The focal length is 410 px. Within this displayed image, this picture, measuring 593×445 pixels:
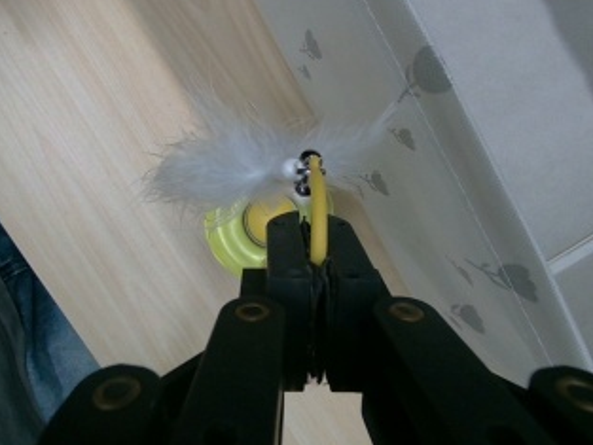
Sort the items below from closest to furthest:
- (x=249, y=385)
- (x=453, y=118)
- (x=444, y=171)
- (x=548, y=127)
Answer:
(x=249, y=385) → (x=453, y=118) → (x=444, y=171) → (x=548, y=127)

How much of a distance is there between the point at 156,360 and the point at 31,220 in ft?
0.514

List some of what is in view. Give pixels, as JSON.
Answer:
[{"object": "feathers", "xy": [237, 163]}, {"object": "yellow stem", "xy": [319, 197]}]

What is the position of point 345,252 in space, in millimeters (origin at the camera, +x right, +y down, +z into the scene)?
(11, 7, 92)

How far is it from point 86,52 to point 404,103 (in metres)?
0.267

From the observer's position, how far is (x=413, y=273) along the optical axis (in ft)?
1.036

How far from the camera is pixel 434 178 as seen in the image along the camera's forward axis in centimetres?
19.7

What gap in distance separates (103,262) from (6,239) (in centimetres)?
11.9

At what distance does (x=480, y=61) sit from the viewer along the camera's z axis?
35.1cm

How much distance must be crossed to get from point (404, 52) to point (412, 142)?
4.6cm

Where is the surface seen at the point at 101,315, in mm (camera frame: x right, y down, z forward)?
(-165, 79, 337)

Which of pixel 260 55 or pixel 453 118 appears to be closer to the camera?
pixel 453 118

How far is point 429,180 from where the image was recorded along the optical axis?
203 mm

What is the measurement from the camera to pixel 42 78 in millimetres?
314

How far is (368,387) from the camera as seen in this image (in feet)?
0.261

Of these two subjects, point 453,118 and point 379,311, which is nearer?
point 379,311

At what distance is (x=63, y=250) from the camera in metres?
0.328

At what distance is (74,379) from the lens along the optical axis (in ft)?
1.207
